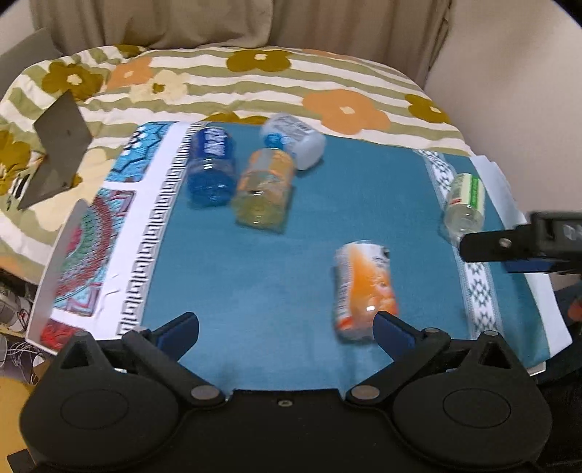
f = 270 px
How much is the distance from the teal cloth at pixel (x=255, y=284) to the spot at (x=295, y=271)? Round it.
=> 2 inches.
